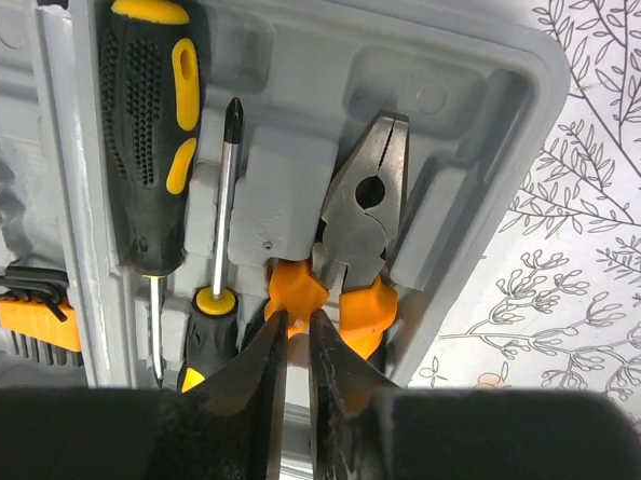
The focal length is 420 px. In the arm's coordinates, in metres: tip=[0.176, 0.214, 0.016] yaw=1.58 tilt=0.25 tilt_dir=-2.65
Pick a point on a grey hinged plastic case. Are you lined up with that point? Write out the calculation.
Grey hinged plastic case: pixel (313, 67)
Going straight down, the gripper lands at: (297, 316)
Gap right in the picture ≈ 0.002 m
Gap up in the picture ≈ 0.077 m
Picture right, in the arm's axes = (cos(yaw), sin(yaw)) = (cos(1.58), sin(1.58)) = (-0.009, 1.000)
Picture up, in the arm's axes = (-sin(yaw), cos(yaw)) = (-1.000, -0.009)
Move = gap right × picture right + gap up × picture up = 0.002 × (-0.009, 1.000) + 0.077 × (-1.000, -0.009) = (-0.077, 0.001) m
Target = tip + move = (0.176, 0.214) + (-0.077, 0.001) = (0.099, 0.215) m
Distance to move = √((-0.077)² + 0.001²) = 0.077 m
Lined up (within 0.02 m)? 0.077 ≥ 0.02, so no
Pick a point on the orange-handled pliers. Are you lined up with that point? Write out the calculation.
Orange-handled pliers: pixel (366, 194)
Going straight down, the gripper lands at: (297, 316)
Gap right in the picture ≈ 0.019 m
Gap up in the picture ≈ 0.045 m
Picture right, in the arm's axes = (cos(yaw), sin(yaw)) = (cos(1.58), sin(1.58)) = (-0.009, 1.000)
Picture up, in the arm's axes = (-sin(yaw), cos(yaw)) = (-1.000, -0.009)
Move = gap right × picture right + gap up × picture up = 0.019 × (-0.009, 1.000) + 0.045 × (-1.000, -0.009) = (-0.045, 0.019) m
Target = tip + move = (0.176, 0.214) + (-0.045, 0.019) = (0.131, 0.233) m
Distance to move = √((-0.045)² + 0.019²) = 0.049 m
Lined up (within 0.02 m)? 0.049 ≥ 0.02, so no
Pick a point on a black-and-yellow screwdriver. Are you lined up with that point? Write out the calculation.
Black-and-yellow screwdriver: pixel (155, 45)
Going straight down, the gripper lands at: (297, 316)
Gap right in the picture ≈ -0.033 m
Gap up in the picture ≈ 0.086 m
Picture right, in the arm's axes = (cos(yaw), sin(yaw)) = (cos(1.58), sin(1.58)) = (-0.009, 1.000)
Picture up, in the arm's axes = (-sin(yaw), cos(yaw)) = (-1.000, -0.009)
Move = gap right × picture right + gap up × picture up = -0.033 × (-0.009, 1.000) + 0.086 × (-1.000, -0.009) = (-0.086, -0.034) m
Target = tip + move = (0.176, 0.214) + (-0.086, -0.034) = (0.090, 0.180) m
Distance to move = √((-0.086)² + (-0.034)²) = 0.092 m
Lined up (within 0.02 m)? 0.092 ≥ 0.02, so no
